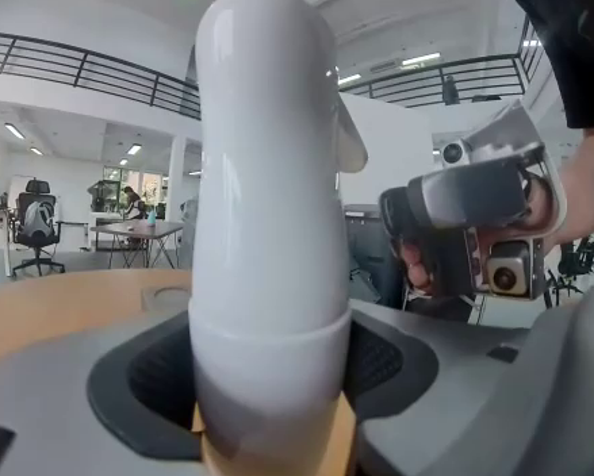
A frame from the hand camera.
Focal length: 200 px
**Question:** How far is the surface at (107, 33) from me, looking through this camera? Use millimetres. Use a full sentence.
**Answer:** Looking through the camera, the surface at (107, 33) is about 2055 millimetres away.

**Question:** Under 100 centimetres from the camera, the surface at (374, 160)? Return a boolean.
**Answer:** False

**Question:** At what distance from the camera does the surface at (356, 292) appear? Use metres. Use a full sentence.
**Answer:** In camera coordinates, the surface at (356, 292) has a depth of 1.31 metres.

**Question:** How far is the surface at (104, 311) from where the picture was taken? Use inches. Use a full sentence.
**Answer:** In camera coordinates, the surface at (104, 311) has a depth of 19 inches.

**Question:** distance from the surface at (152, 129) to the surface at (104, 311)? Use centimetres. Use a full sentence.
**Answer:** The surface at (152, 129) and the surface at (104, 311) are 537 centimetres apart.

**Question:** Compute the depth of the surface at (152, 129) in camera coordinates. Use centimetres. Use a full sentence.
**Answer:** The distance between the lens and the surface at (152, 129) is 382 centimetres.

